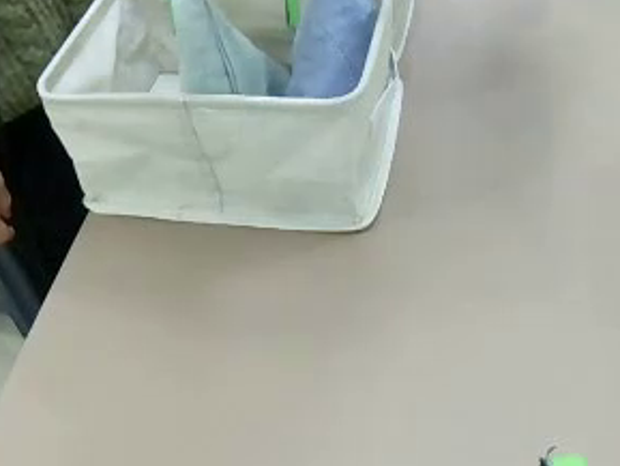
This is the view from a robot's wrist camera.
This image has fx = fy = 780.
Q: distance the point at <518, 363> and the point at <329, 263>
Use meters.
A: The distance of the point at <518, 363> from the point at <329, 263> is about 0.177 m.
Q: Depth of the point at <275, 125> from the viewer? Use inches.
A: Relative to the camera, the point at <275, 125> sits at a depth of 23.0 in.
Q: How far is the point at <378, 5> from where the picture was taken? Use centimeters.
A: The distance from the camera to the point at <378, 5> is 68.6 cm.
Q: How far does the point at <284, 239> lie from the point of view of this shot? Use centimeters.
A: The point at <284, 239> sits 66.6 cm from the camera.
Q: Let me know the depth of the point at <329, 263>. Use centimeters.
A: The estimated depth of the point at <329, 263> from the camera is 64.5 cm.
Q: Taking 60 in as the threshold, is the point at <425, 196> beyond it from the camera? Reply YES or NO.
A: NO
